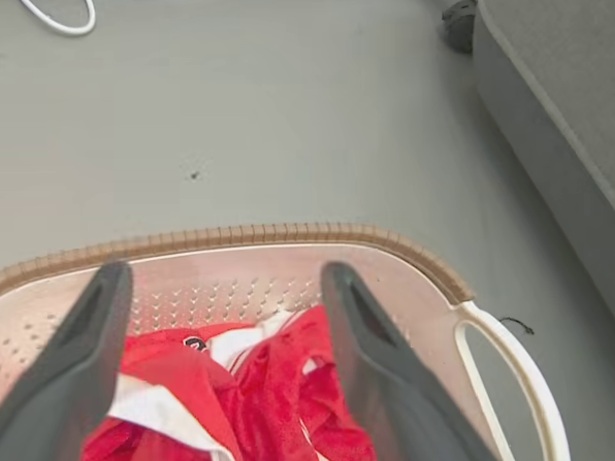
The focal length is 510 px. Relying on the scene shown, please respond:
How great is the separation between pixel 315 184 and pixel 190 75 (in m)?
0.185

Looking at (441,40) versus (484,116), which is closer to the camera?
(484,116)

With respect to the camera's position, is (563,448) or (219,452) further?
(563,448)

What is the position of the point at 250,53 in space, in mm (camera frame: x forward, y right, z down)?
(578, -66, -205)

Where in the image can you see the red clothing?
(225,423)

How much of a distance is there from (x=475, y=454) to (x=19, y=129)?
0.504 m

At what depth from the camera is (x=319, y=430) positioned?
31.4 cm

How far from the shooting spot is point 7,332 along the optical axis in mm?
250

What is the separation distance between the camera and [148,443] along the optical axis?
21.0 cm

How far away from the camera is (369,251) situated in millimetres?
301

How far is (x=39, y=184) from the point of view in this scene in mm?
428

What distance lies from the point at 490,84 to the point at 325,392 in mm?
377

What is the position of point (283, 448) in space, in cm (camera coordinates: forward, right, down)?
(24.5, -1.2, 10.7)

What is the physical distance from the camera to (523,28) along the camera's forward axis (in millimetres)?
468

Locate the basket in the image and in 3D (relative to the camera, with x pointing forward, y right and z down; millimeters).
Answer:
(204, 240), at (271, -56, 5)

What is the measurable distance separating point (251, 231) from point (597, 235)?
1.024 ft

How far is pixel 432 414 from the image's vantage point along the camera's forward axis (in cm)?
6.7

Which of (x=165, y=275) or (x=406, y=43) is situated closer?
(x=165, y=275)

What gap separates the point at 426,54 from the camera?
65.2 centimetres
